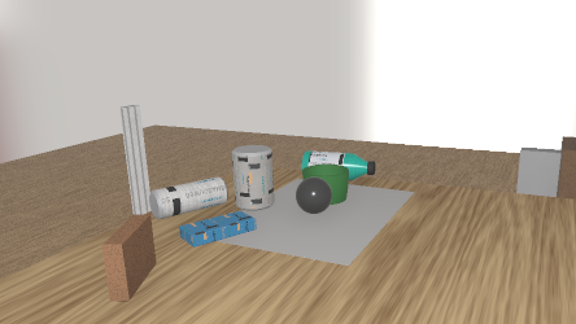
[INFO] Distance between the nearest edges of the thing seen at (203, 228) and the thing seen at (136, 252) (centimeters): 6.7
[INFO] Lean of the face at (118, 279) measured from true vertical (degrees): 0
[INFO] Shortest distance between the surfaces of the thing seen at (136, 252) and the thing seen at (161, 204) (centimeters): 16.2
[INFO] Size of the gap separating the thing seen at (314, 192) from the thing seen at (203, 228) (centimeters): 8.9
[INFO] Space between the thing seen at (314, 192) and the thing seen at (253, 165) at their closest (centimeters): 5.5
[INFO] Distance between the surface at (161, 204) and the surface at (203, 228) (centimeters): 12.1
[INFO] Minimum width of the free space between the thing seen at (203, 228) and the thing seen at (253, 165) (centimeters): 4.9
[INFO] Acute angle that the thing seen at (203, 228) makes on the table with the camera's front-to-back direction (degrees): 57
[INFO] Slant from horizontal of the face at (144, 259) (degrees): 90
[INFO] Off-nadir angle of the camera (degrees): 75
